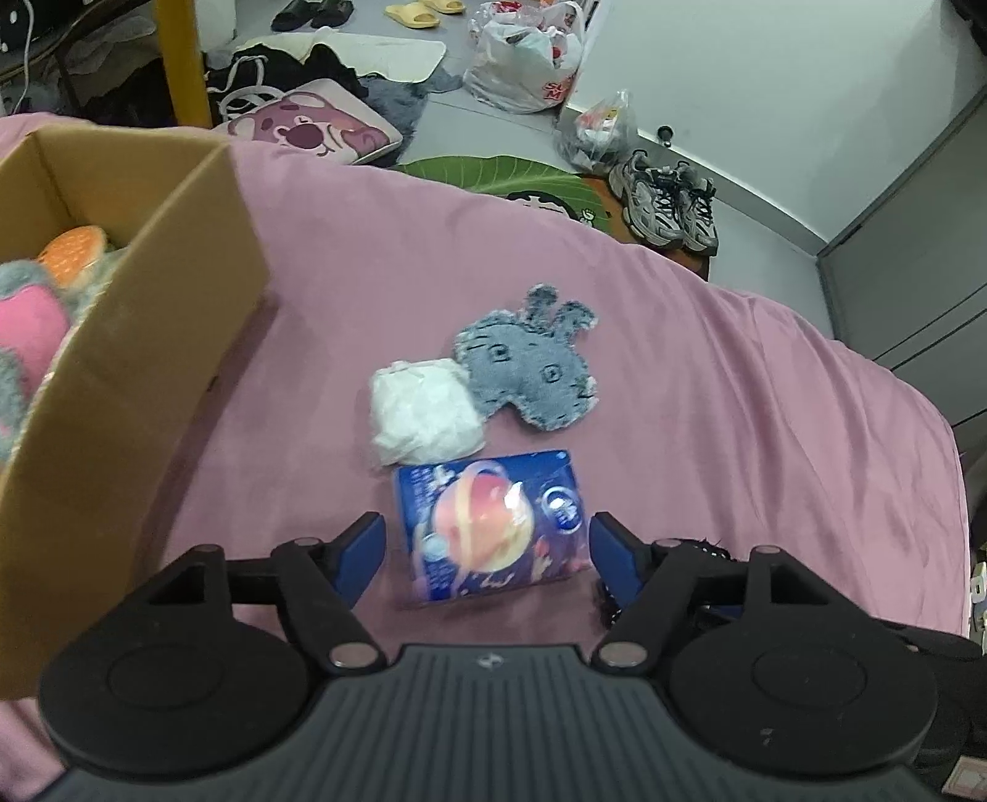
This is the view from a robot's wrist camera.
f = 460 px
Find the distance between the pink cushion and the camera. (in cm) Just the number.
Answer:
71
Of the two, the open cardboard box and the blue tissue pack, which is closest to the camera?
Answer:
open cardboard box
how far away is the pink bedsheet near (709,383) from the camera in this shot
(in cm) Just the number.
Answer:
23
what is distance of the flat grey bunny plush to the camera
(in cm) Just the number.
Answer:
19
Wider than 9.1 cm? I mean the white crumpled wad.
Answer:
No
